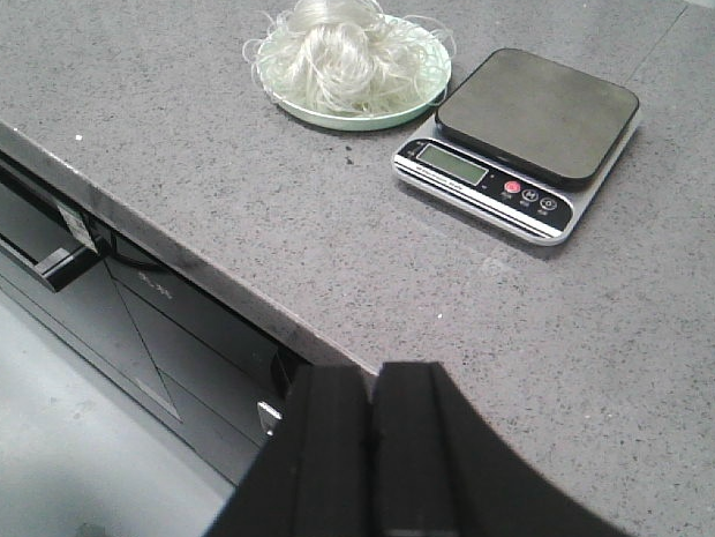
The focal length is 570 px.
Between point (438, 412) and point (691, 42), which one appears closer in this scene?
point (438, 412)

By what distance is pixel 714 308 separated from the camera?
0.40m

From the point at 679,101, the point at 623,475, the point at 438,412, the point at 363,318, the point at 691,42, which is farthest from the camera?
the point at 691,42

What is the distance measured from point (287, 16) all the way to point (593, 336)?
0.38 meters

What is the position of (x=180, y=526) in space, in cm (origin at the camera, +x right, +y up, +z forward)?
(-34.0, -49.3, 111.3)

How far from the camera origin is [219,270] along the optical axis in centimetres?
40.3

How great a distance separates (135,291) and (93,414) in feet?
2.54

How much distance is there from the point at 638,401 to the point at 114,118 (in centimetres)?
46.4

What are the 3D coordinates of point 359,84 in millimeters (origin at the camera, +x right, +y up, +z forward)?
(1, 152, 467)

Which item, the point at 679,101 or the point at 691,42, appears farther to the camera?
the point at 691,42

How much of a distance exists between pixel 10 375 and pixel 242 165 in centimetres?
112.3

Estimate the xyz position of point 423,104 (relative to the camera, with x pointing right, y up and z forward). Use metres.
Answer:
(0.058, 0.143, 0.494)

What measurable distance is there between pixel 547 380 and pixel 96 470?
109.3 cm

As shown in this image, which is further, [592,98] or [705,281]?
[592,98]

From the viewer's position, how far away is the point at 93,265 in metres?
0.62

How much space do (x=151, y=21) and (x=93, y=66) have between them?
9.5 cm

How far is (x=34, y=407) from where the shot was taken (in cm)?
125.1

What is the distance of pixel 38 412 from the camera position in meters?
1.24

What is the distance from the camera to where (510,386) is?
35.4cm

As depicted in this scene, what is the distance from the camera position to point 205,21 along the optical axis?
609 millimetres

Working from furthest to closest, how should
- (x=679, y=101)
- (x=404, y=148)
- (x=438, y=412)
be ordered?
(x=679, y=101)
(x=404, y=148)
(x=438, y=412)

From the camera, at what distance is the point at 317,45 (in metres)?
0.47

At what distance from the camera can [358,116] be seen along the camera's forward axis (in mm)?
484
